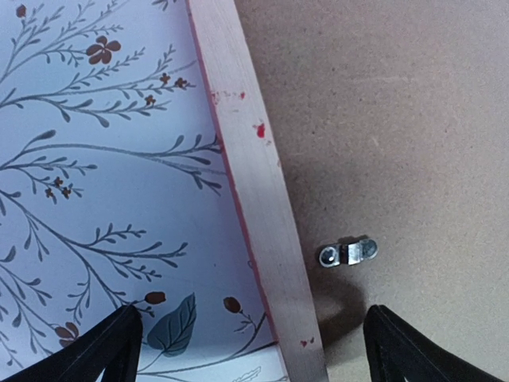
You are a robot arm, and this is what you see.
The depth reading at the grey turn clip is 100mm.
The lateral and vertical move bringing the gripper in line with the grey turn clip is 32mm to the right and 20mm up.
